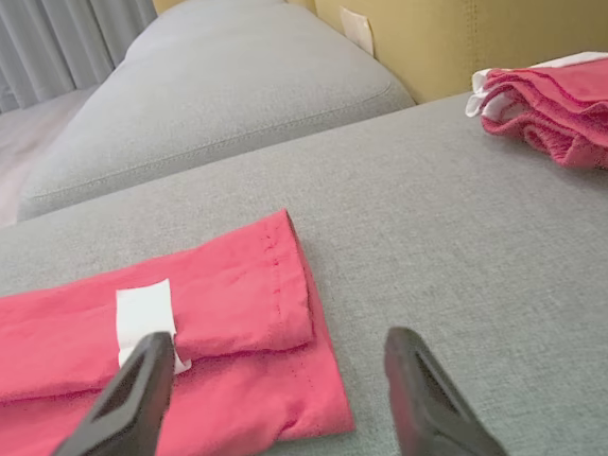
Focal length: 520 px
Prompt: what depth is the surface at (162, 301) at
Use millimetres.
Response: 229mm

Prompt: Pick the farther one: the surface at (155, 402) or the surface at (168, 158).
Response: The surface at (168, 158)

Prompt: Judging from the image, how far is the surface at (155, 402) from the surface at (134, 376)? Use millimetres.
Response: 7mm

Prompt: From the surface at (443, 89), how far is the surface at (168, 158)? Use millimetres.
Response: 342mm

